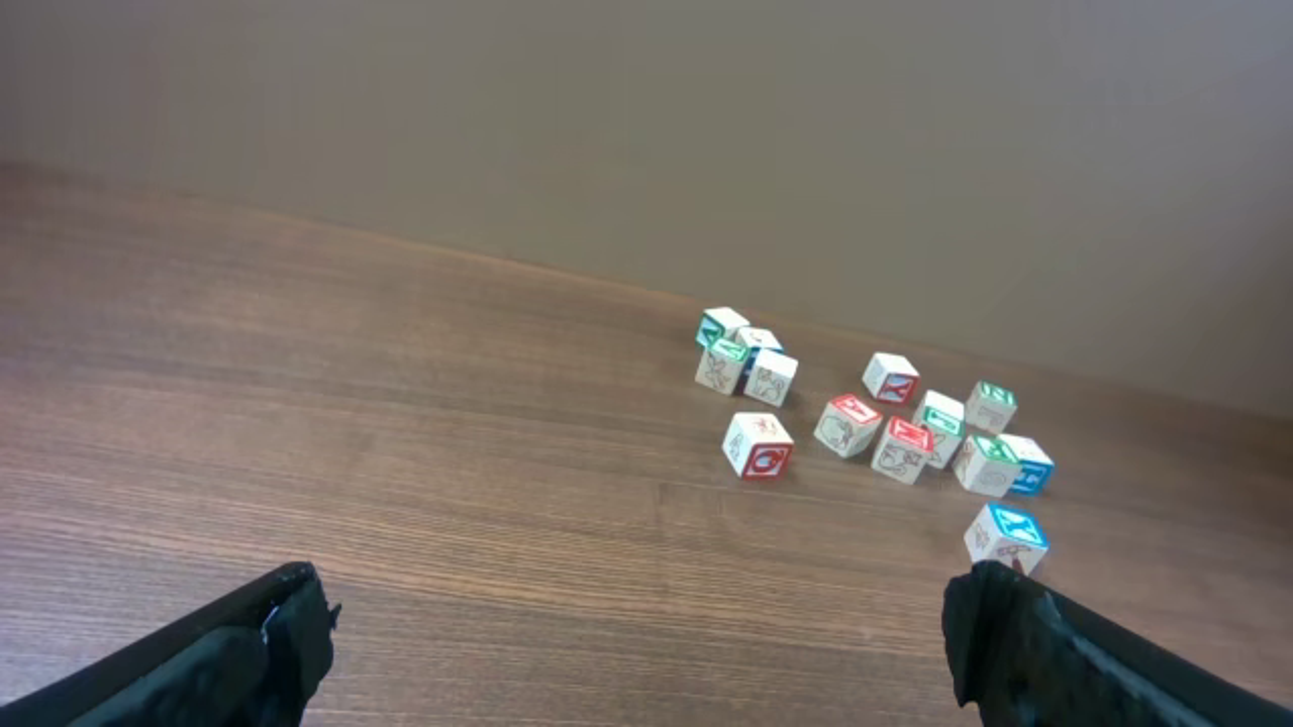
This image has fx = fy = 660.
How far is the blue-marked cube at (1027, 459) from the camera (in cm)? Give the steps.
Real size: about 4.2 cm
Edge pixels: (1023, 436), (1035, 493)
Size in the image = sqrt((1035 - 1023)^2 + (493 - 436)^2) = 58 px
Depth = focal length * real size / size in the image = 660 * 4.2 / 58 = 47.8 cm
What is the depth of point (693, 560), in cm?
34.5
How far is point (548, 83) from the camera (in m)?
0.542
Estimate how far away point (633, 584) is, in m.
0.322
